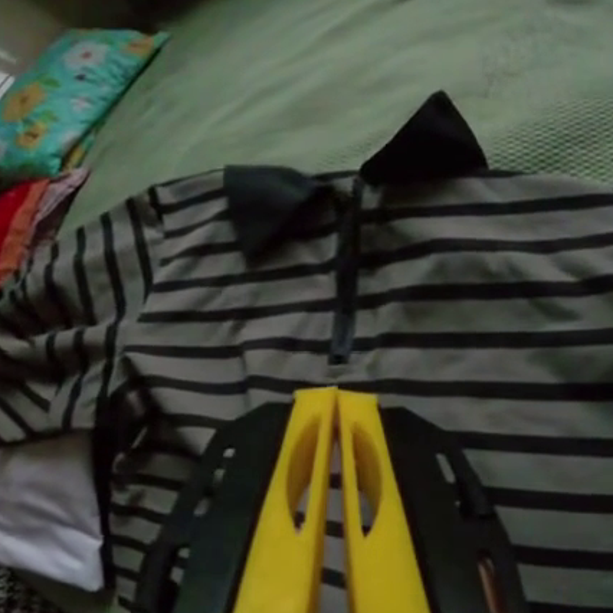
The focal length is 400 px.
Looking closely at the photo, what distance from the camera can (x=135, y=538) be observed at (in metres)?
0.335

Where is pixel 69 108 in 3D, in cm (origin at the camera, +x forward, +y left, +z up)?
(87.9, 58.5, 52.0)

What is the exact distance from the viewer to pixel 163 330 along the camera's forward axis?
40.3cm

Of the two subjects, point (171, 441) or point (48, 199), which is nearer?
point (171, 441)

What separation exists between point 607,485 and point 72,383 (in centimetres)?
51.1

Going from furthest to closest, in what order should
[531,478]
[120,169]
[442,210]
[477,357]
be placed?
[120,169] → [442,210] → [477,357] → [531,478]

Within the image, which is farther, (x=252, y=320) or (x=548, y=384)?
(x=252, y=320)

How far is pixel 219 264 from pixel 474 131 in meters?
0.284

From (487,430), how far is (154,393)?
0.964 ft

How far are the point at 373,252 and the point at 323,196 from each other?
0.269ft

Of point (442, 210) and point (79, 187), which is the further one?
point (79, 187)

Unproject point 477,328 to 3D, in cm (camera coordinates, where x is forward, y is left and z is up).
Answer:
(27.0, -12.0, -1.2)

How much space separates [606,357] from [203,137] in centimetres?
60.7

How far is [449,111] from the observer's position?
12.45 inches

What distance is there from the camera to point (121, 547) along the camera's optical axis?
0.343 meters

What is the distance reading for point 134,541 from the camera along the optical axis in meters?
0.334

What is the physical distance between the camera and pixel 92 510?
0.374 m

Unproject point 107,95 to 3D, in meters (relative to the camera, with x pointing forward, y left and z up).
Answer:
(0.942, 0.516, 0.571)

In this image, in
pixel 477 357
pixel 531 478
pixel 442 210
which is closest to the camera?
pixel 531 478

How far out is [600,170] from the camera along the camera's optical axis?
11.50 inches

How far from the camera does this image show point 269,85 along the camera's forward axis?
1.954 ft

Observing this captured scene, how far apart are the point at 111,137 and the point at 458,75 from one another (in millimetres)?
769

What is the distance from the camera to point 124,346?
0.408 m
